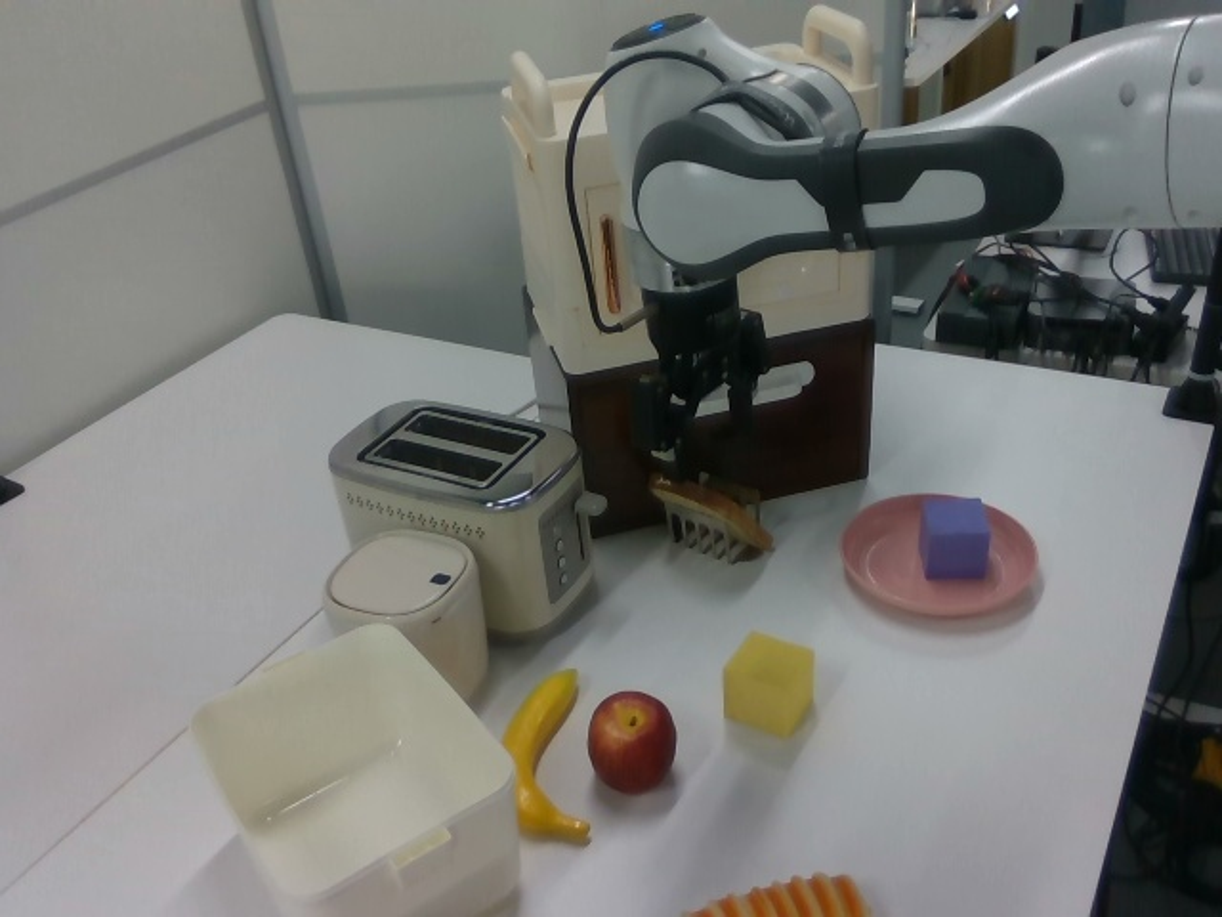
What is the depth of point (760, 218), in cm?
68.5
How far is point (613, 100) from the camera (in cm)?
79.9
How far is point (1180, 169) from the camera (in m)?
0.59
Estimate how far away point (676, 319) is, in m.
0.88
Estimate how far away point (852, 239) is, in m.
0.67
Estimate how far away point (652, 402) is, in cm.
88.7
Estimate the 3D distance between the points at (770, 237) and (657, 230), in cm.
7.2
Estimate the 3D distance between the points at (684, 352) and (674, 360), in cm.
1.1
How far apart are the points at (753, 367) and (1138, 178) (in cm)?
41.2
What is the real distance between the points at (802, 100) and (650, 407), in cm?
25.9
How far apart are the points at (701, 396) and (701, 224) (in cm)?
24.1
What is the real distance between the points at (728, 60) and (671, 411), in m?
0.28
